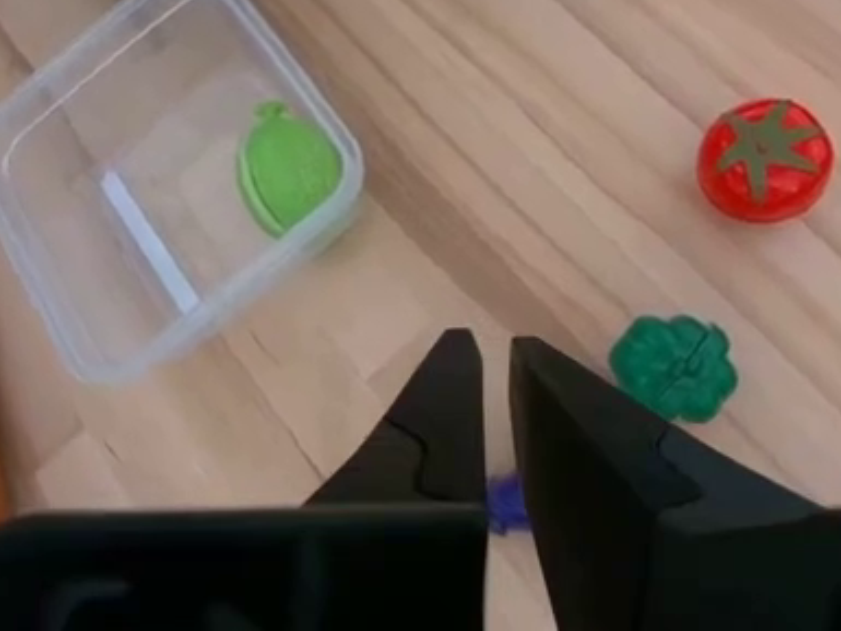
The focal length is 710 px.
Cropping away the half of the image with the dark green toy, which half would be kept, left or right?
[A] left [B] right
[A] left
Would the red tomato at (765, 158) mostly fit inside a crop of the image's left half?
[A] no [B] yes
[A] no
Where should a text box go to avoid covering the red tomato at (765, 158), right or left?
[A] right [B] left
[B] left
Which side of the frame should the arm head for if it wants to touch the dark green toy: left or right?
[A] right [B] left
[A] right
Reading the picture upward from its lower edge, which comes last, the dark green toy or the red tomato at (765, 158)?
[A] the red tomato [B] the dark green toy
[A] the red tomato
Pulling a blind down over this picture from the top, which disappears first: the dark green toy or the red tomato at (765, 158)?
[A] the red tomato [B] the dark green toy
[A] the red tomato
